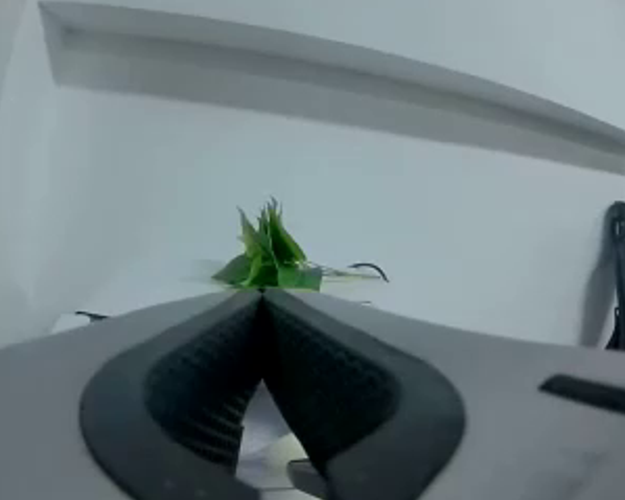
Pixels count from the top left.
Q1. Farther one, the spot at (136, 197) or the spot at (511, 178)?
A1. Farther: the spot at (511, 178)

Q2. Tell me if the spot at (285, 55) is nearer to the camera than 100 centimetres.
A2. Yes.

Q3. distance from camera to the spot at (205, 231)? Measure in cm.
A3. 72.6 centimetres.

Q4. Pick the farther one: the spot at (373, 164) or the spot at (28, 193).
A4. The spot at (373, 164) is further.

Q5. Please report the distance between the lens and the spot at (354, 187). Measure in cm.
A5. 81.0 centimetres or so.

